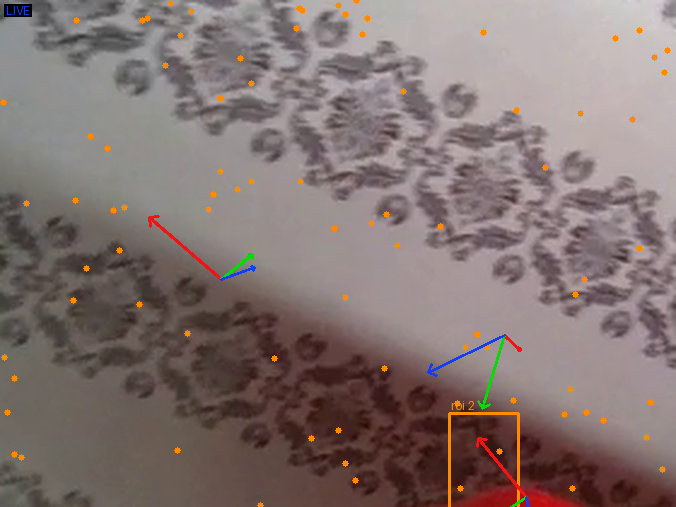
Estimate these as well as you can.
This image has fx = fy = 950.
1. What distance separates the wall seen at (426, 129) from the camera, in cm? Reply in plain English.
39.9 cm, roughly.
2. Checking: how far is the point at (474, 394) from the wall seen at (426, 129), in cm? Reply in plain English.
About 13.5 cm apart.
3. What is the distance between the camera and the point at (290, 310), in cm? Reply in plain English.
The point at (290, 310) sits about 43.8 cm away.
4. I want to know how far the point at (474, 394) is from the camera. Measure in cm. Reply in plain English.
Roughly 45.3 cm.
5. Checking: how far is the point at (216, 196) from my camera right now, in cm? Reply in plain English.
41.7 cm from the camera.
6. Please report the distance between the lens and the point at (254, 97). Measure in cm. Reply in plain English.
The point at (254, 97) sits about 39.7 cm away.
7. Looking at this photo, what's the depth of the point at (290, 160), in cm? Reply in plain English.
Its depth is about 40.7 cm.
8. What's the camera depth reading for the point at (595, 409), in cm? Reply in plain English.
Depth: 45.4 cm.
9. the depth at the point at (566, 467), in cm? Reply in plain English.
Around 46.9 cm.
